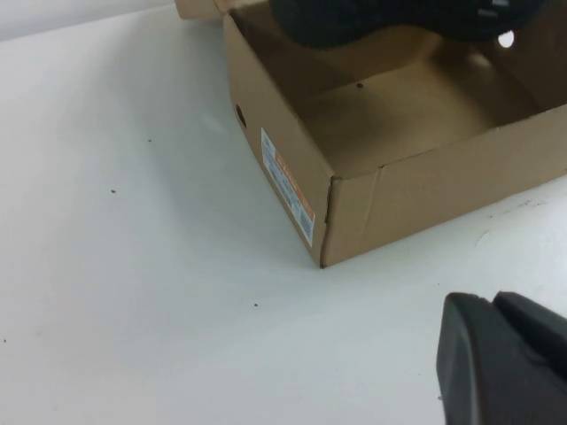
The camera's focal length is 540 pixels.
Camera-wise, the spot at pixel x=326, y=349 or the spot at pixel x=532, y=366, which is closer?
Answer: The spot at pixel x=532, y=366
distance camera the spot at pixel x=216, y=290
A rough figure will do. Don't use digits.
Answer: Forty-seven centimetres
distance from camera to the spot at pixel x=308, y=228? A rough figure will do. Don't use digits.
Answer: Forty-six centimetres
